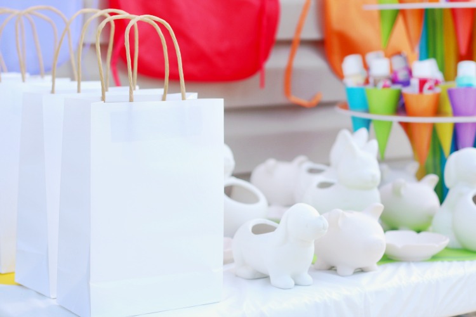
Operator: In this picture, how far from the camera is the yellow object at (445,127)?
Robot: 1.74 meters.
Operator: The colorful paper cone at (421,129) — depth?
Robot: 1.75 meters.
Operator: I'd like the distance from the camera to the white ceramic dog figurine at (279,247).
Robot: 1.41 meters.
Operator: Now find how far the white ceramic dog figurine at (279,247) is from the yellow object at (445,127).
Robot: 0.48 meters.
